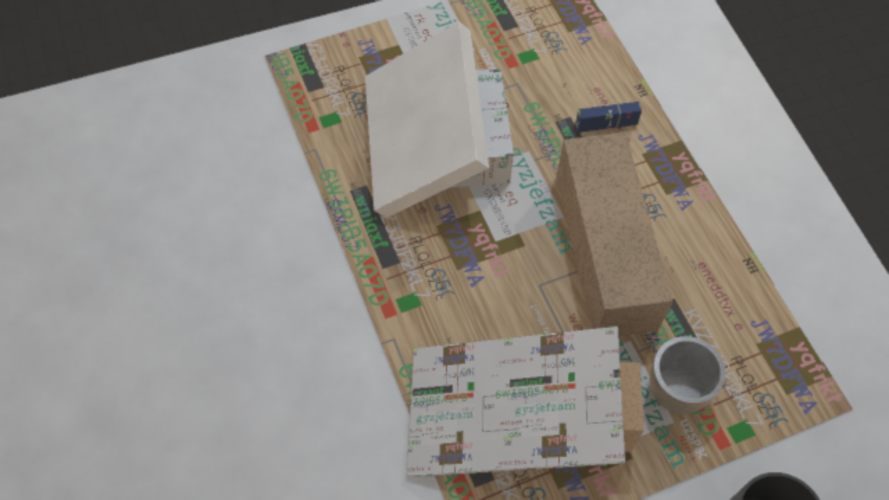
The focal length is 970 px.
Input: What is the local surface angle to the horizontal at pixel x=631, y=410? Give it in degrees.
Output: 0 deg
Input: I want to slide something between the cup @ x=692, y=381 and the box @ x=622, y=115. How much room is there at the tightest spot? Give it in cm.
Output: 28.1 centimeters
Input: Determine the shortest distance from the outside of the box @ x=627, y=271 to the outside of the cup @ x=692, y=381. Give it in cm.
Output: 3.0 centimeters
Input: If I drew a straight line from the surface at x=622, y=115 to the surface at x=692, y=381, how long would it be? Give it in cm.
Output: 31.0 centimeters
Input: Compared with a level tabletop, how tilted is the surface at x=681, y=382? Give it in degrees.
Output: 0 deg
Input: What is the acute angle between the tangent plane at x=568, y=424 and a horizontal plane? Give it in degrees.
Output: 20 deg
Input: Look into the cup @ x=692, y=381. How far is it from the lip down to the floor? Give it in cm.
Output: 5.0 centimeters
